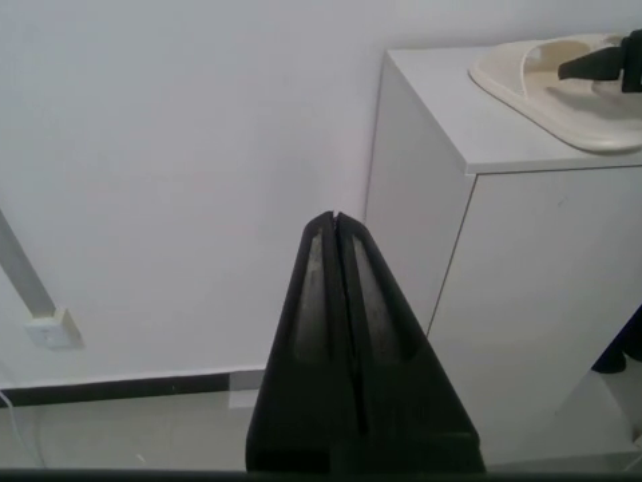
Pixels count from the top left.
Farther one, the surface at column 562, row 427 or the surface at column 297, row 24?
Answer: The surface at column 562, row 427
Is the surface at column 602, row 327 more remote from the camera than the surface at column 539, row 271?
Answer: Yep
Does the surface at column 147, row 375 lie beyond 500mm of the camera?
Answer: Yep
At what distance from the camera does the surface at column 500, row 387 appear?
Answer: Approximately 507mm
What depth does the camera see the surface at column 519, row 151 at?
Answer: Approximately 297mm
